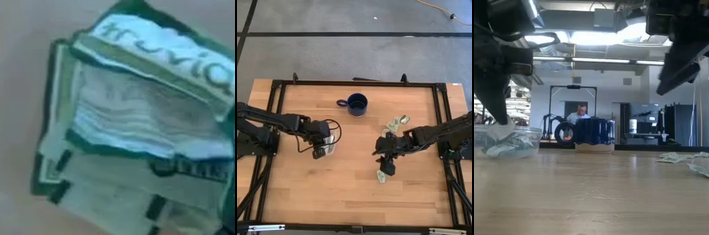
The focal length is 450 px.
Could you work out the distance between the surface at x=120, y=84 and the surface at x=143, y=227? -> 1.9 in.
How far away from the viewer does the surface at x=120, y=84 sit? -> 5.4 in.
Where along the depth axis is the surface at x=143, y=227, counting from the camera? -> 5.9 in.
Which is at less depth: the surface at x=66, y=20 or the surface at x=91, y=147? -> The surface at x=91, y=147.
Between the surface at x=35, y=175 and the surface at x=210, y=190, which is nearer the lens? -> The surface at x=210, y=190.
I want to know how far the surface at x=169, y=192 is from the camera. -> 5.6 in.
